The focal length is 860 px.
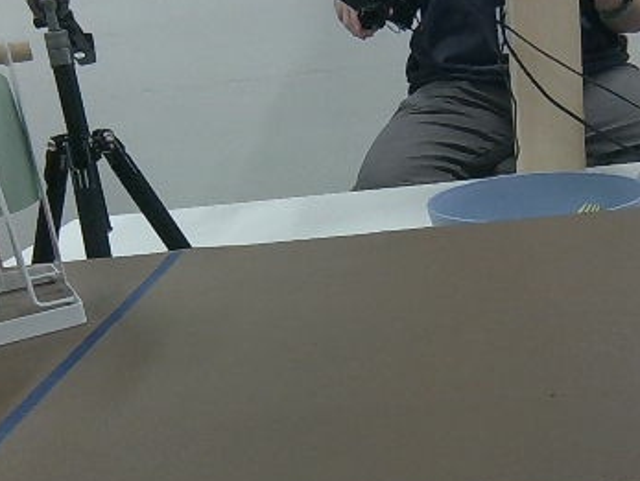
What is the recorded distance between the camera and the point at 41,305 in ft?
1.882

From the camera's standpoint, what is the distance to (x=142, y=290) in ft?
2.027

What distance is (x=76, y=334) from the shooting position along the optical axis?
0.542m

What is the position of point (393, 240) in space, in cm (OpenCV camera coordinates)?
(5.7, 0.0, 65.6)

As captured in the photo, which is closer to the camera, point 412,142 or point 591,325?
point 591,325

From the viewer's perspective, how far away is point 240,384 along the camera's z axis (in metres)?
0.432

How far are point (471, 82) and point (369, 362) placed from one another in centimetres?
122.2

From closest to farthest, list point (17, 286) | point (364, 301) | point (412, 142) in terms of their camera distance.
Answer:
1. point (364, 301)
2. point (17, 286)
3. point (412, 142)

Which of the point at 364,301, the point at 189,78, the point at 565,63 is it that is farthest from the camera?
the point at 189,78

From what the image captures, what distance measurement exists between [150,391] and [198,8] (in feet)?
7.024

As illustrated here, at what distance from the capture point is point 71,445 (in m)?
0.393

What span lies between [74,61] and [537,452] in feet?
2.420

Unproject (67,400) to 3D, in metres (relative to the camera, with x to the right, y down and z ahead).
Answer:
(-0.129, 0.082, 0.444)

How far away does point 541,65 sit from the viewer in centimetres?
121.7

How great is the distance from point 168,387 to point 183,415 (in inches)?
1.48

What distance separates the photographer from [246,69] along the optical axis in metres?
2.480

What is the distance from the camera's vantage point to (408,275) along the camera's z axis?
22.43 inches

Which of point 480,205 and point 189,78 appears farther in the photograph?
point 189,78

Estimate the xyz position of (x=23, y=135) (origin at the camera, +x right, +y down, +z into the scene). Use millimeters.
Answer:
(-194, -68, 584)

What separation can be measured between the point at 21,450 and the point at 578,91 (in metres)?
1.018

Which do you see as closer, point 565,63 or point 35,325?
point 35,325

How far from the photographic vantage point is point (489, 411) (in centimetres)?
36.6

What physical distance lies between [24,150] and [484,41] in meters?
1.144
